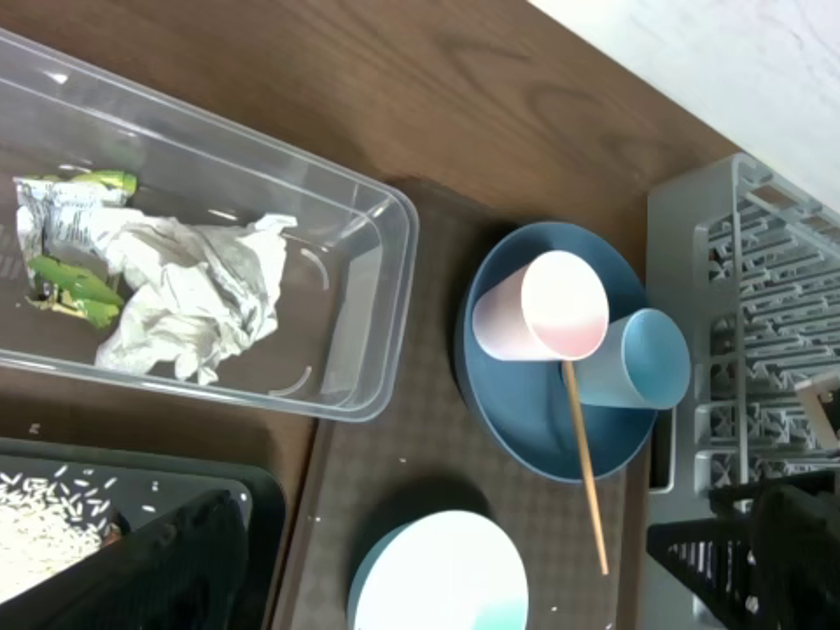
Question: sideways offset the light-blue cup @ [636, 373] vs gripper
A rough figure will do.
Answer: right: 11 centimeters

Question: Should the hand be moved left or right to match up with the blue plate @ [515, 394]?
Answer: right

Question: How far away along the pointing direction is the light-blue cup @ [636, 373] from the gripper fingertips? A rough figure will do.
Answer: 32 centimeters

Question: Report the distance the blue plate @ [515, 394] lies ahead of the fingertips along the gripper's heading. A rough figure will do.
Answer: 31 centimeters

